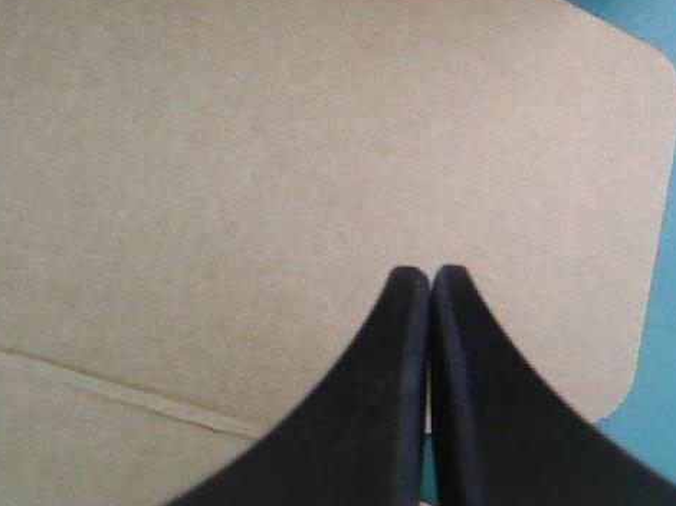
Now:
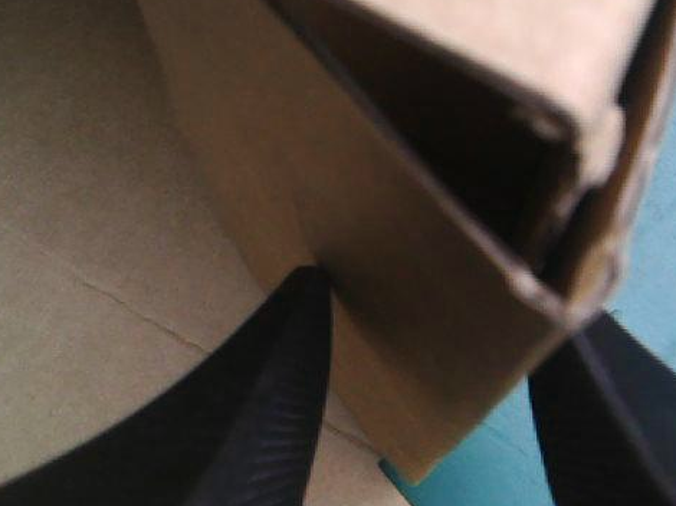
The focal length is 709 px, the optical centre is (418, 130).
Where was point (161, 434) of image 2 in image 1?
on the gripper
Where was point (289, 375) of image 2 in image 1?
on the gripper
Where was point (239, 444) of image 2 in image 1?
on the gripper
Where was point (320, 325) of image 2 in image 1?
on the gripper
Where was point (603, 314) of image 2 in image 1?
on the gripper
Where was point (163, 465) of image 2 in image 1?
on the gripper
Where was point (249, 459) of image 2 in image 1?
on the gripper
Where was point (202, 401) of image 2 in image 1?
on the gripper
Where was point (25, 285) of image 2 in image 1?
out of view
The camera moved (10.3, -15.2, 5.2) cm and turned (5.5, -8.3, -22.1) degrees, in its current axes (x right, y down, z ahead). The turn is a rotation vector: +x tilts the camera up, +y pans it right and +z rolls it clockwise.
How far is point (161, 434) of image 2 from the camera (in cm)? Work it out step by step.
Match in image 1: it moves with the camera, so can't triangulate
Estimated depth ≈ 7.2 cm
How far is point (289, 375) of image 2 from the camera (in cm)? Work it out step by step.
Match in image 1: it moves with the camera, so can't triangulate
Estimated depth ≈ 9.2 cm
